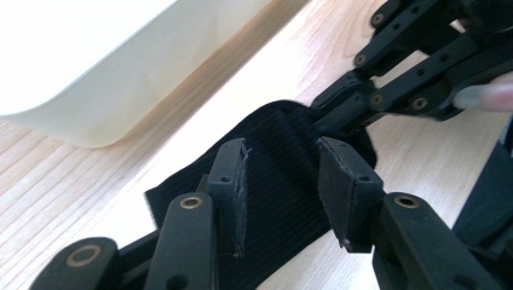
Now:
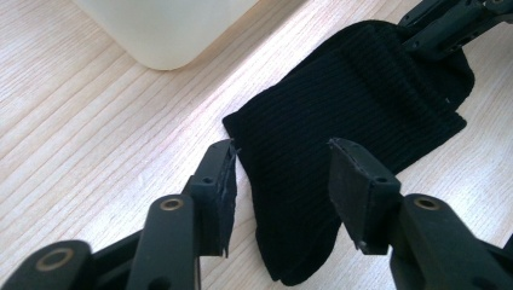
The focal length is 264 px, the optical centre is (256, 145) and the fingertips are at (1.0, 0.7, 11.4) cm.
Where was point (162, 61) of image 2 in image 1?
[91, 139]
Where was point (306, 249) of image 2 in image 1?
out of view
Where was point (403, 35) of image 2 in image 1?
[312, 118]
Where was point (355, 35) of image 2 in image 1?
[268, 117]
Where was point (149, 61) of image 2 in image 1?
[78, 140]
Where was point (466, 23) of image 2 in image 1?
[358, 114]
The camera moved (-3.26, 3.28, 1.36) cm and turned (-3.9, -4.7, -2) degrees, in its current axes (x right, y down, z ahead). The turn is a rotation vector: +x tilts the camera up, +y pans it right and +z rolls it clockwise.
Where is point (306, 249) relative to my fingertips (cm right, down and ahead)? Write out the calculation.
Same point in image 1: out of view, so can't triangulate
Estimated depth ≈ 11.9 cm
Right of the camera = (x - centre x) · depth / focal length = (306 - 256) · 11.9 / 264 = 2.3 cm
Down from the camera = (y - centre y) · depth / focal length = (249 - 145) · 11.9 / 264 = 4.7 cm
From the fingertips = (right, down, depth) - fingertips = (2.3, 4.7, 11.9) - (1.0, 0.7, 11.4) = (1.3, 4.0, 0.5) cm
Between the fingers? no
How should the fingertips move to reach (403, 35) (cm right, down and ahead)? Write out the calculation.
Same point in image 1: (312, 118)
Lens distortion: small
Corrected for the turn = (312, 118) rotated by (3.9, 4.7, 2) degrees = (337, 101)
Shift in x = 337 - 403 = -66 px
Pixels from centre = 337 - 256 = 81 px
Depth = (focal length · move right - pixels from centre · move ahead) / shift = (264 · (-3.26) - 81 · 1.36) / (-66) = (-860.64 - 110.16) / (-66) = -970.8 / (-66) = 14.7 cm
Right of the camera = (x - centre x) · depth / focal length = (403 - 256) · 14.7 / 264 = 8.2 cm
Down from the camera = (y - centre y) · depth / focal length = (35 - 145) · 14.7 / 264 = -6.1 cm
From the fingertips = (right, down, depth) - fingertips = (8.2, -6.1, 14.7) - (1.0, 0.7, 11.4) = (7.2, -6.8, 3.3) cm
Between the fingers? no
